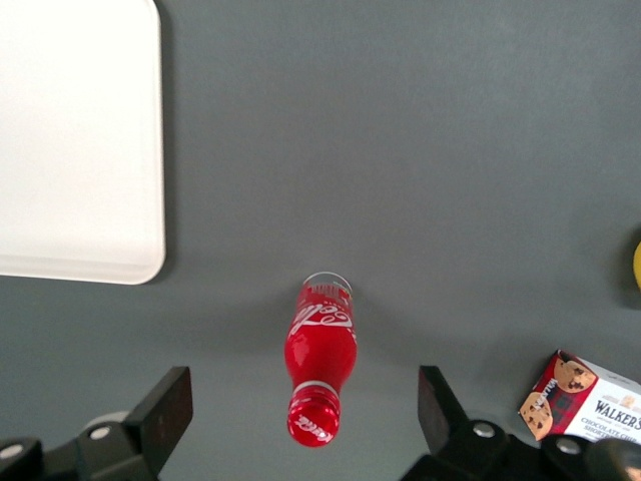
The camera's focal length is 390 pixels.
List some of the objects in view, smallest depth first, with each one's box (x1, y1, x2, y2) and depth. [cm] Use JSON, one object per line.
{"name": "red soda bottle", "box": [284, 273, 357, 447], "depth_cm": 25.1}
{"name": "white plastic tray", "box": [0, 0, 165, 284], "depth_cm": 35.4}
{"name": "Walkers cookie box", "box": [519, 350, 641, 444], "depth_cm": 35.8}

